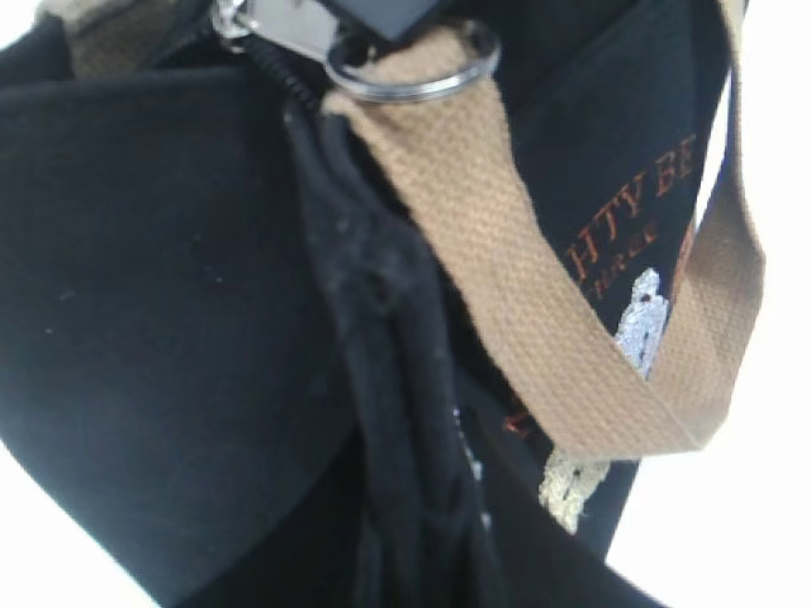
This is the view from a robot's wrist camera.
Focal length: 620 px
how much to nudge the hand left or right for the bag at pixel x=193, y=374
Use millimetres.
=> Left 43 millimetres
